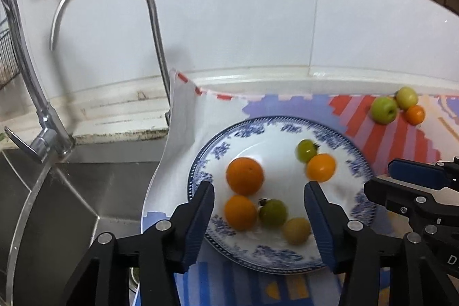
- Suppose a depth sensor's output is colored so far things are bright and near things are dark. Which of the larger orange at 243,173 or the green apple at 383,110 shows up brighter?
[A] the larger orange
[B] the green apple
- [B]
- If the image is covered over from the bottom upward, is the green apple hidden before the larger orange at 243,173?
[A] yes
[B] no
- [B]
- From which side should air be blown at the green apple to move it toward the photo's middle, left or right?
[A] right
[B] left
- [A]
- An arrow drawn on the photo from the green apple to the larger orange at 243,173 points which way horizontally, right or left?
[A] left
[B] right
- [A]
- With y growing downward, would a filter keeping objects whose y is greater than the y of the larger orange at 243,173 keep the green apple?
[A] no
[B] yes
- [A]
